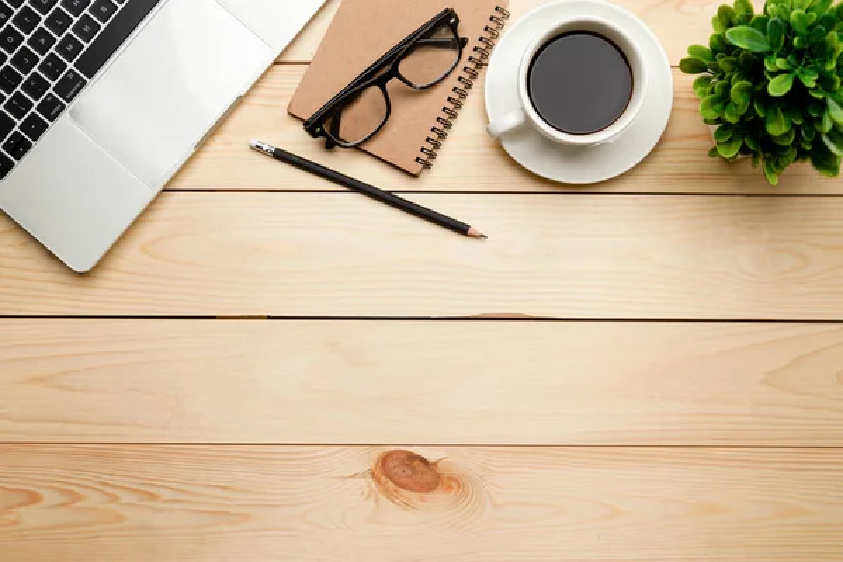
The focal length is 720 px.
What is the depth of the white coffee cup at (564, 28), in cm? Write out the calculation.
Edge pixels: (489, 132), (638, 47)
Physical size parallel to the image plane ~ 16.0 cm
Apparent size = sqrt((638 - 489)**2 + (132 - 47)**2) = 172 px
Depth = focal length * physical size / apparent size = 720 * 16.0 / 172 = 67.0 cm
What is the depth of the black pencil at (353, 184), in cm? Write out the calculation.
Edge pixels: (249, 142), (487, 238)
Physical size parallel to the image plane ~ 26.0 cm
Apparent size = sqrt((487 - 249)**2 + (238 - 142)**2) = 257 px
Depth = focal length * physical size / apparent size = 720 * 26.0 / 257 = 72.8 cm
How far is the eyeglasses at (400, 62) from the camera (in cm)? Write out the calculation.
Edge pixels: (310, 136), (459, 17)
Physical size parallel to the image plane ~ 19.2 cm
Apparent size = sqrt((459 - 310)**2 + (136 - 17)**2) = 191 px
Depth = focal length * physical size / apparent size = 720 * 19.2 / 191 = 72.4 cm
